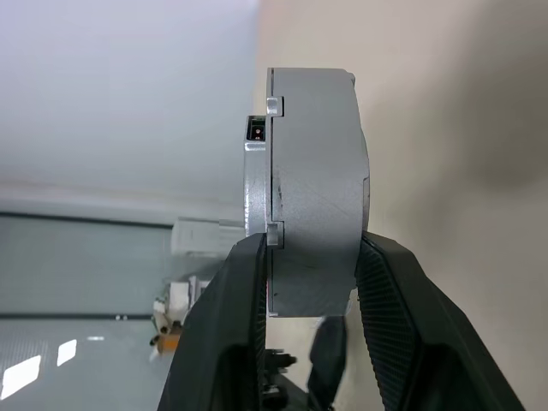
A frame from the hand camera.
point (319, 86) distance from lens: 4.3 inches
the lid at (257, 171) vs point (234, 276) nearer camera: point (234, 276)
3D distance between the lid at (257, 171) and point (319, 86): 1.4 inches
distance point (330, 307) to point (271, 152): 2.0 inches
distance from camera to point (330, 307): 4.1 inches
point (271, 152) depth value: 3.7 inches
